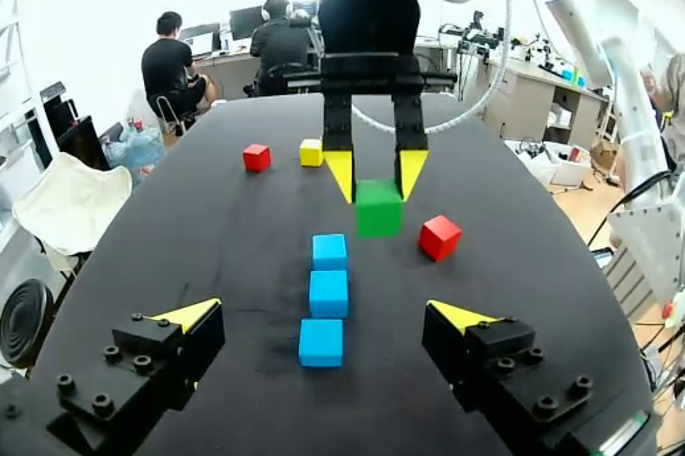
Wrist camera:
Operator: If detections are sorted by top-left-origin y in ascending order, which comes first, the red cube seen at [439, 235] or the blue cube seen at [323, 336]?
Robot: The red cube.
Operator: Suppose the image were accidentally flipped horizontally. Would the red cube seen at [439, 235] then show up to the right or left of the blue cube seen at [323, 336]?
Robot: Left.
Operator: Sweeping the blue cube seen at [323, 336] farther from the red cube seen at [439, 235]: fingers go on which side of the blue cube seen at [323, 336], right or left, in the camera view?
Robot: Right.
